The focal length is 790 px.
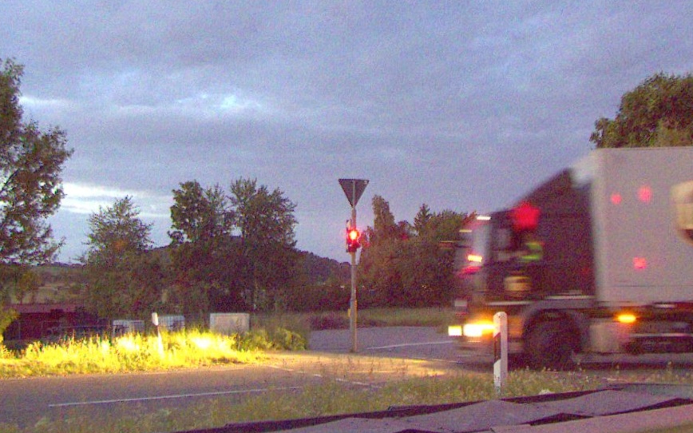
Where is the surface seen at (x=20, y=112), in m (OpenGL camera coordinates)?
(-7.51, 2.31, -17.54)

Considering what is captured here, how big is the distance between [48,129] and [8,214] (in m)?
2.37

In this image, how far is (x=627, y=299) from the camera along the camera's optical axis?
1520cm

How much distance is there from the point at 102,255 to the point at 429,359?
57611mm

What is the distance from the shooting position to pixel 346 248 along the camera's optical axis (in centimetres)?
2077

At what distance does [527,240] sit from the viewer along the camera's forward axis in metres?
17.6

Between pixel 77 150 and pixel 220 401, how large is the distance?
31.8 ft

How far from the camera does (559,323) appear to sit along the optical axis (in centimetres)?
1525

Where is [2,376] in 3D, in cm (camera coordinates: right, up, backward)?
(-605, -269, -1310)

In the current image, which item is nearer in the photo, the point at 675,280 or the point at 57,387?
the point at 57,387

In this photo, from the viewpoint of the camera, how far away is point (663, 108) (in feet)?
135

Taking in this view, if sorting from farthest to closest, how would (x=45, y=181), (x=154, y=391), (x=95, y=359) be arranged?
(x=45, y=181) > (x=95, y=359) > (x=154, y=391)

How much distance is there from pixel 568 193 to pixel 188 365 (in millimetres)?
8032

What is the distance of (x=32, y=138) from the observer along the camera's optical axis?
1621 cm

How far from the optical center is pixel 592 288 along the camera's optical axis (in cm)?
1530

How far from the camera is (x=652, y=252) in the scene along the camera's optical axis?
50.3 feet

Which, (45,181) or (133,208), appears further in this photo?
(133,208)

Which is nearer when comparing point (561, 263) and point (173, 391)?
point (173, 391)

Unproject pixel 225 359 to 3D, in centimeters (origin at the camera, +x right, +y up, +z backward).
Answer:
(-265, -301, -1682)

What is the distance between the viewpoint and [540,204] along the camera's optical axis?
15.8 m

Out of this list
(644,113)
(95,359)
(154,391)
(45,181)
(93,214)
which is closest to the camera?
(154,391)

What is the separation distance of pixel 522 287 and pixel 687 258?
9.86 feet

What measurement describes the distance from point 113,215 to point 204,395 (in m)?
65.3
